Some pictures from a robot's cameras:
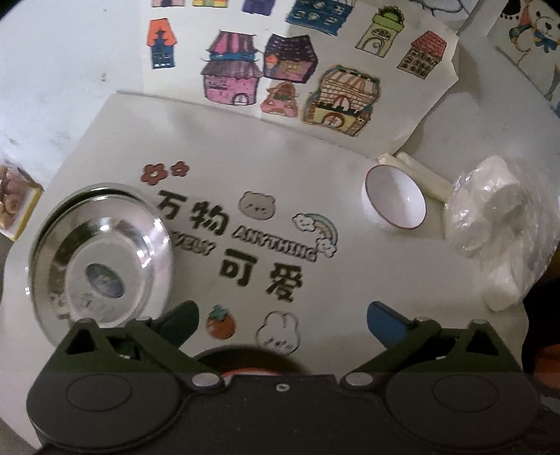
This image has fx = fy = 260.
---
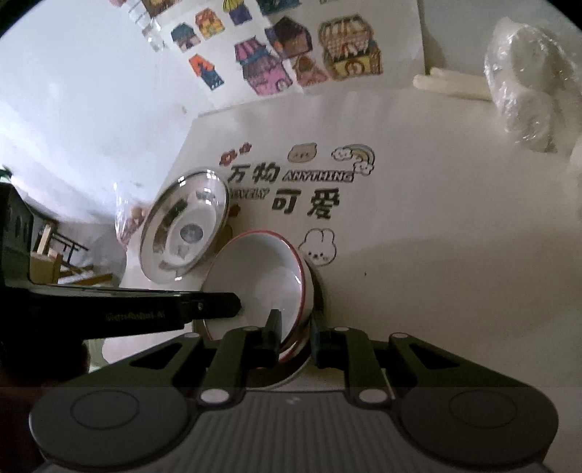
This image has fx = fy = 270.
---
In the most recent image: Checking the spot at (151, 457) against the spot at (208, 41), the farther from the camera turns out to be the spot at (208, 41).
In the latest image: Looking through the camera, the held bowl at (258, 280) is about 18 cm away.
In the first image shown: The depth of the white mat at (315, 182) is 31 cm.
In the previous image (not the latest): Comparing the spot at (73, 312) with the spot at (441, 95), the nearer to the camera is the spot at (73, 312).
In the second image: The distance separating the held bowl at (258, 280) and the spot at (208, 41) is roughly 38 cm.
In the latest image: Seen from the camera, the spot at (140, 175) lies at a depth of 82 cm.
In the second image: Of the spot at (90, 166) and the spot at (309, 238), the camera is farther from the spot at (90, 166).
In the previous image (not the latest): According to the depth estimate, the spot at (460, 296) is 29 cm from the camera.
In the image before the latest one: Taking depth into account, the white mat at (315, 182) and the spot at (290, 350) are 19 cm apart.
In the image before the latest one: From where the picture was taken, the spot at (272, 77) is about 27 cm away.
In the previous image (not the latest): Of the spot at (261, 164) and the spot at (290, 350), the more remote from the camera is the spot at (261, 164).
